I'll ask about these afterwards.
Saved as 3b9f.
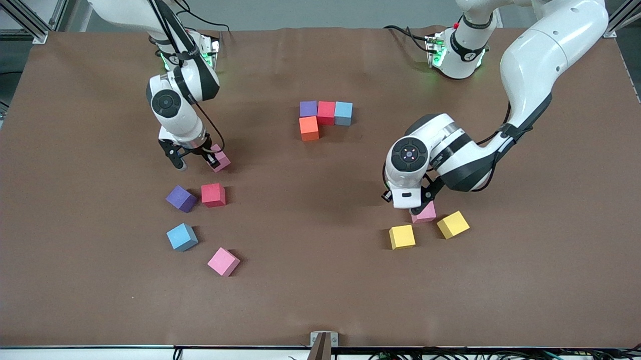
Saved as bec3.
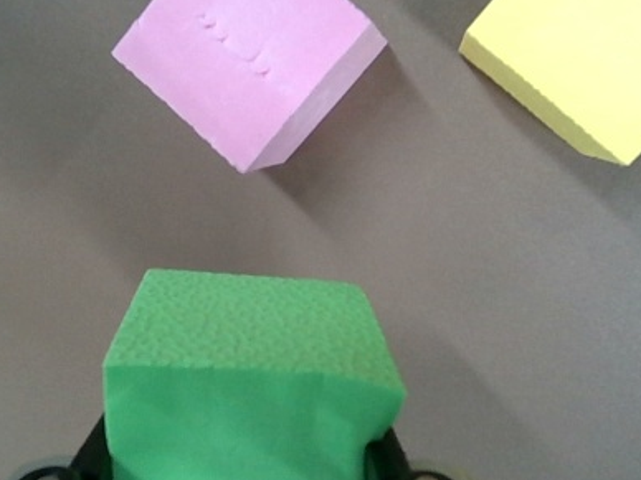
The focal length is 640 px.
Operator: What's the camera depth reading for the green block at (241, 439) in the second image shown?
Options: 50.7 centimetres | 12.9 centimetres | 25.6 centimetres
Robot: 12.9 centimetres
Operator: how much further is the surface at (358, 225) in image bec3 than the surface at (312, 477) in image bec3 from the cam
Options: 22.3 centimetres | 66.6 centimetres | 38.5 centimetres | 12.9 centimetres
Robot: 12.9 centimetres
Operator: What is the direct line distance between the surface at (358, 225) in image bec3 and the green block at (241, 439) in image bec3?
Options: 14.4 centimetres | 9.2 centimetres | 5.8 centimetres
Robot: 14.4 centimetres
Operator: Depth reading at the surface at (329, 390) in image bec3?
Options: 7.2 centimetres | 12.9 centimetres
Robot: 12.9 centimetres
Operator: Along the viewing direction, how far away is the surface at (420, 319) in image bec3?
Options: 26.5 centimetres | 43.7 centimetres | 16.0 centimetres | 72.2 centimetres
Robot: 26.5 centimetres
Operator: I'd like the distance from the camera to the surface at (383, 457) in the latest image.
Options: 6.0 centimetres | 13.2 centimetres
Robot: 13.2 centimetres
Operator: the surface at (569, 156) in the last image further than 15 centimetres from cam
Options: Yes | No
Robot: Yes
